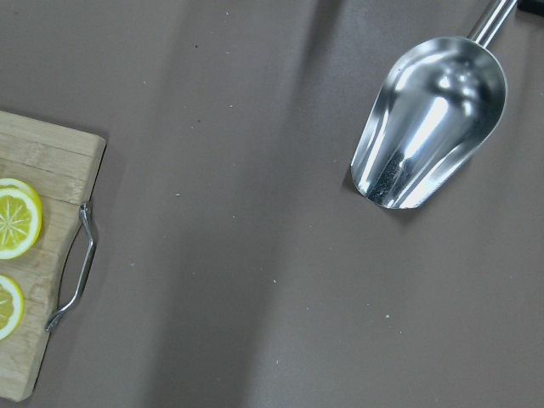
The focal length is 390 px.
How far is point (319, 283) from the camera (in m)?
0.347
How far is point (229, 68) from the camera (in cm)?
37.1
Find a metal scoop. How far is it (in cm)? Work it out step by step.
Location: (439, 105)
Opposite edges: (396, 62), (487, 136)
Apparent size = sqrt((487 - 396)^2 + (136 - 62)^2) = 117 px
Real size: about 9.7 cm
Depth = focal length * real size / apparent size = 390 * 9.7 / 117 = 32.3 cm
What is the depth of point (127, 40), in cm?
37.8
